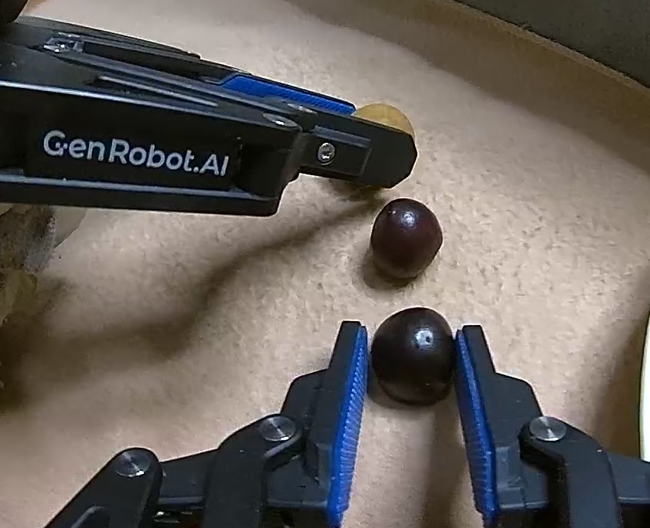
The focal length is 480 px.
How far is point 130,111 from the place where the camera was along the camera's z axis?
70mm

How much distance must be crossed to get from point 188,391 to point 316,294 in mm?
49

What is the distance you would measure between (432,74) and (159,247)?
0.131 m

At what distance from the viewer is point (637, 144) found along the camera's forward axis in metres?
0.152

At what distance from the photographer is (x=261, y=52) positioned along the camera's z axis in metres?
0.211

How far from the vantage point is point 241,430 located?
81 mm

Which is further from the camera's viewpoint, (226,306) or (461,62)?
(461,62)

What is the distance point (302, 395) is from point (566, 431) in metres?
0.053

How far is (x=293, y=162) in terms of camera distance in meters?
0.097

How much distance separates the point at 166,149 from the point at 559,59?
166 mm

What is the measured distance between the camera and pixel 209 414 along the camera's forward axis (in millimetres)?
130

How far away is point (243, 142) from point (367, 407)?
0.078 meters

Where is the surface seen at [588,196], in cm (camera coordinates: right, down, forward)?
(9.3, -2.3, 14.9)

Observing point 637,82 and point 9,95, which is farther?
point 637,82

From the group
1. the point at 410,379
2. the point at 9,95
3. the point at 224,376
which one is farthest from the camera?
the point at 224,376

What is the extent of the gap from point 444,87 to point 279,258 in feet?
0.329

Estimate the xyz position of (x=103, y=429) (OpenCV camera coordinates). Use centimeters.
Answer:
(-6.9, 5.1, 13.0)

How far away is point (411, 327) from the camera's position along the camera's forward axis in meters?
0.117

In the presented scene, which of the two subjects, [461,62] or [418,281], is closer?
[418,281]

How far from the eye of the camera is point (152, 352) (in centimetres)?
14.1

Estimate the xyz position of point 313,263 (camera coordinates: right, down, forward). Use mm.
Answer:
(-4, 0, 151)

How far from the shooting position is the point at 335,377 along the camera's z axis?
0.098 meters

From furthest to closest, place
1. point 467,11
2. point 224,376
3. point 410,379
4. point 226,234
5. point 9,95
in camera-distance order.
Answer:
point 467,11
point 226,234
point 224,376
point 410,379
point 9,95
